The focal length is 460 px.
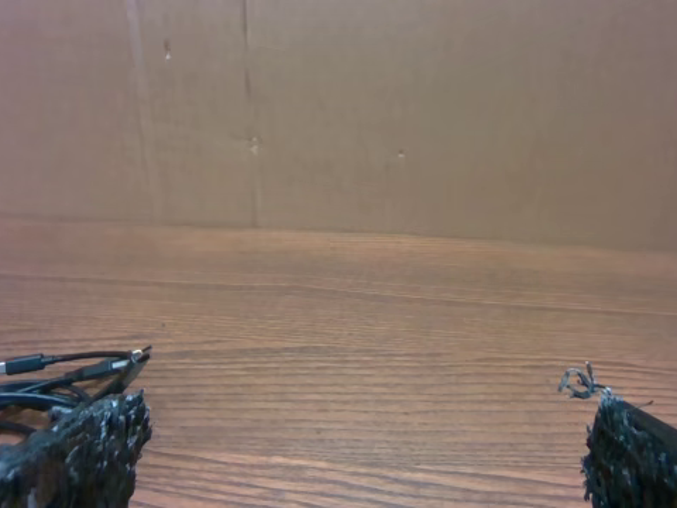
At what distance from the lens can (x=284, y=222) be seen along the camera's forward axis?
0.647m

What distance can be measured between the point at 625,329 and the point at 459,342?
0.173 m

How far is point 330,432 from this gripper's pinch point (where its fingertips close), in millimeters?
246

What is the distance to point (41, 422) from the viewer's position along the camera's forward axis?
0.333 metres

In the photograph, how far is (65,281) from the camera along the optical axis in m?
0.514

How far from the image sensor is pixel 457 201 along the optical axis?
0.607 metres

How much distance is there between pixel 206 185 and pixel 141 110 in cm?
12.1

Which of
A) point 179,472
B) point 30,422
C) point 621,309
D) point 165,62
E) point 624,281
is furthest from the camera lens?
point 165,62

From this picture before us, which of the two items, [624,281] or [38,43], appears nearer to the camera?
[624,281]

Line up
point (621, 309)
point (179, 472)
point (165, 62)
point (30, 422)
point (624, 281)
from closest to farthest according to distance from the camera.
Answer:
1. point (179, 472)
2. point (30, 422)
3. point (621, 309)
4. point (624, 281)
5. point (165, 62)

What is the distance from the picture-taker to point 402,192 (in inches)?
24.04

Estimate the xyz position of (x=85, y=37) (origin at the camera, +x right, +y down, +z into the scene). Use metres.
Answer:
(-0.306, -0.263, 0.573)

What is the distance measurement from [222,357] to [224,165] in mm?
309

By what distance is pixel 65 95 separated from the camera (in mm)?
607

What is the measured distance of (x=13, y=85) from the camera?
609mm

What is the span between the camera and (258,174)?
0.622 meters

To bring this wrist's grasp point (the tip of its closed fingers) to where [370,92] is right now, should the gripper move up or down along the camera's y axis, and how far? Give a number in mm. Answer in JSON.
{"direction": "up", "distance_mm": 234}

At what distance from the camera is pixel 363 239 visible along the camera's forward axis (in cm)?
62.0

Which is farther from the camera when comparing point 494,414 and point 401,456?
point 494,414

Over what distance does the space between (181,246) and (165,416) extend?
0.299m

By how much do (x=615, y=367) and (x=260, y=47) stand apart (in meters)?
0.513

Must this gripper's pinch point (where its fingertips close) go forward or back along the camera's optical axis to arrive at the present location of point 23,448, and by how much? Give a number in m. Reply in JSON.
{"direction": "back", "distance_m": 0.025}

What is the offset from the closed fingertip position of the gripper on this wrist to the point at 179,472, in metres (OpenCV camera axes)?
(-0.107, 0.104, 0.202)

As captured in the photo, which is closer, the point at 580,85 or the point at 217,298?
the point at 217,298

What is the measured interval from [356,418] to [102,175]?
1.682 ft

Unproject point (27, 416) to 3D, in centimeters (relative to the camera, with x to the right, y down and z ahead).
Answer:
(-22.0, 11.6, 33.9)

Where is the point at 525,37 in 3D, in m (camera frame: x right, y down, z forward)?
(0.218, -0.253, 0.515)
